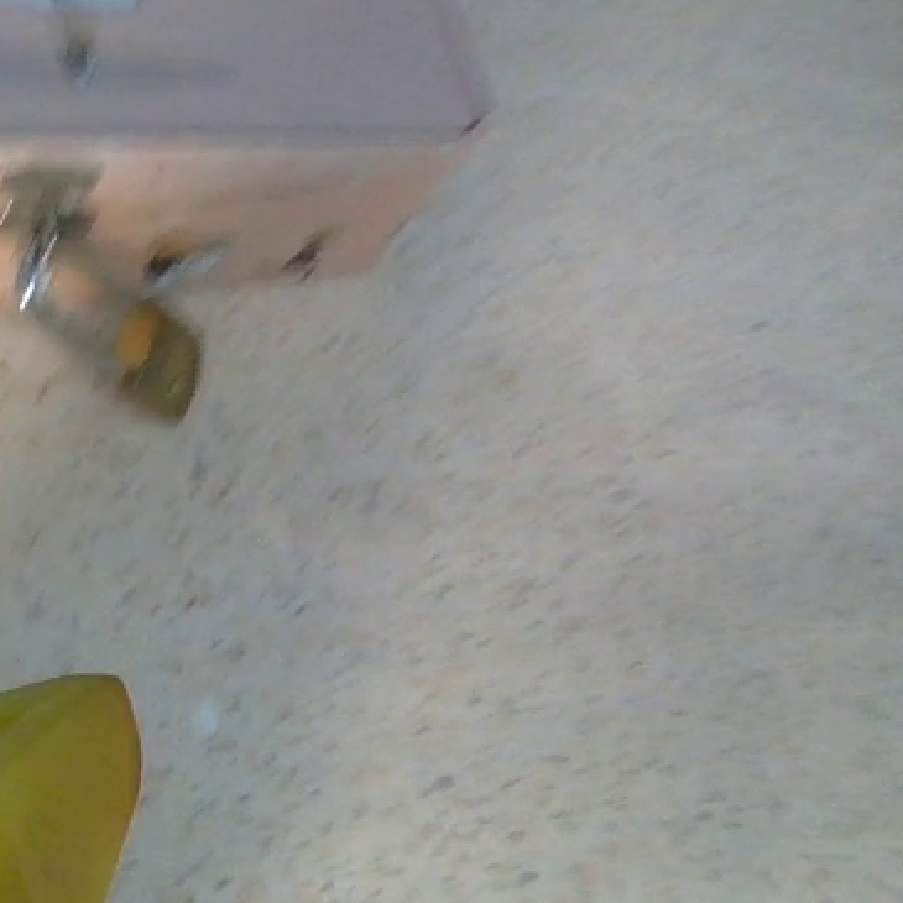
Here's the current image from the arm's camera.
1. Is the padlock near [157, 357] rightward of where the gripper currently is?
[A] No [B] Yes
[A] No
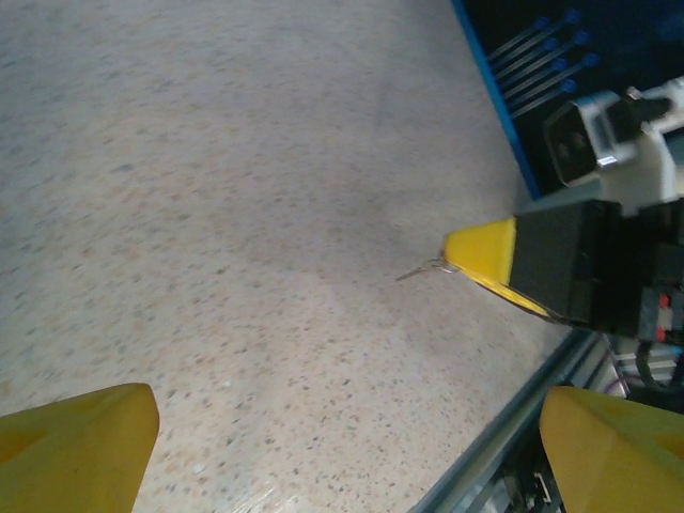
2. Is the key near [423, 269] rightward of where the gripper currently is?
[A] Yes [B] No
[A] Yes
